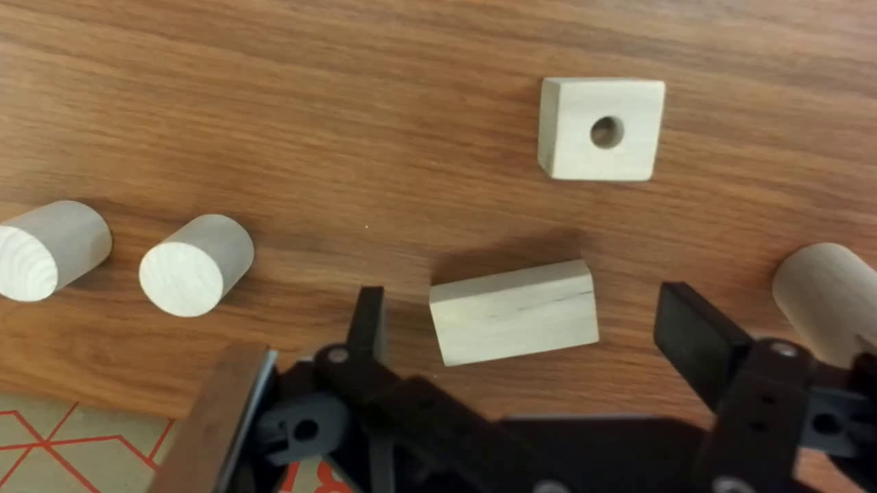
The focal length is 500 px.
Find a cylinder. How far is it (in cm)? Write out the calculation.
Pixel: (193, 266)
Opposite edges: (175, 233), (221, 298)
Apparent size = √((221 - 175)² + (298 - 233)²) = 80 px
Real size ≈ 2.7 cm
Depth = focal length × real size / apparent size = 500 × 2.7 / 80 = 16.9 cm
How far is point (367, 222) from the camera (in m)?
0.198
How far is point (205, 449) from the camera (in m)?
0.084
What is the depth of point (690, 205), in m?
0.191
